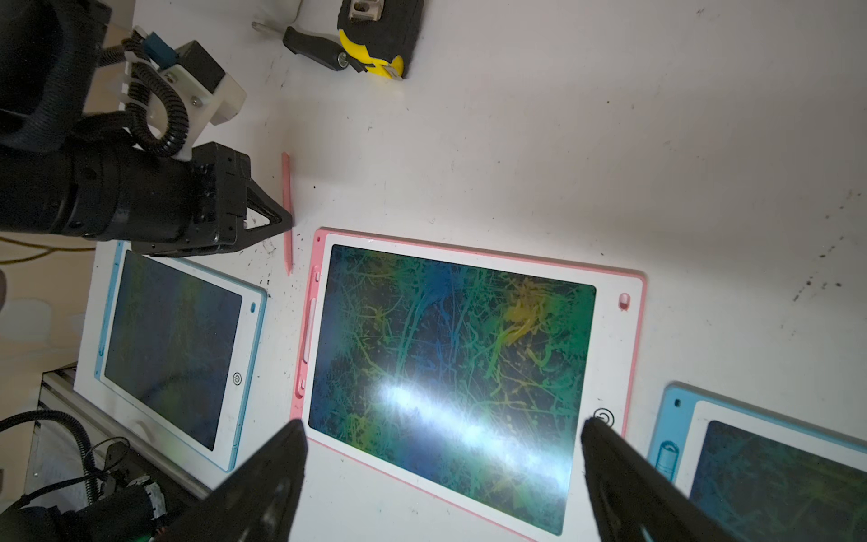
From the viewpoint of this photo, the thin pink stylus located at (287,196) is 31.4 centimetres away.
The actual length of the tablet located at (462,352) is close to 27.9 centimetres.
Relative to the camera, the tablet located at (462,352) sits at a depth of 24.4 centimetres.
